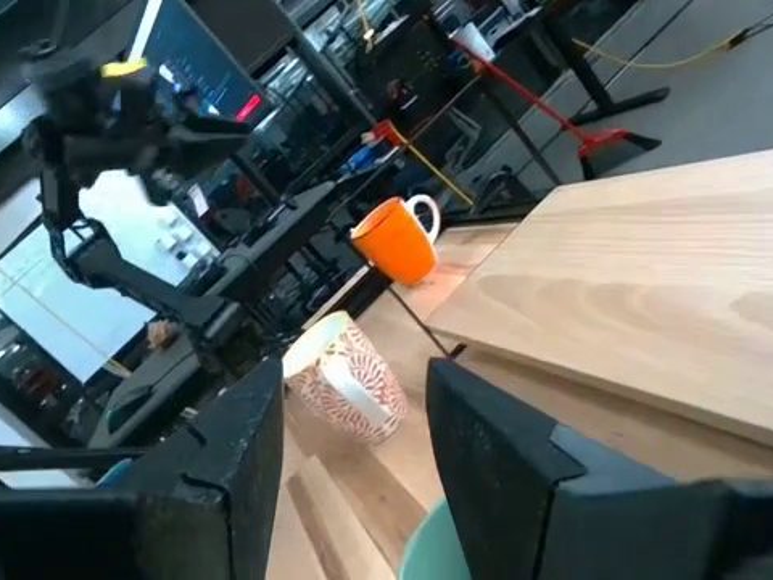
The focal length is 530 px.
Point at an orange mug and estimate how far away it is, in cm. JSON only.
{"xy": [392, 240], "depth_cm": 69.1}
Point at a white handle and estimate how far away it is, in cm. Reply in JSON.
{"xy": [335, 369], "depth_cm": 44.2}
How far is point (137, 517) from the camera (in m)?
0.035
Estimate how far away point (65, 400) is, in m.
3.419
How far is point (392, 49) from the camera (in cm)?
247.5
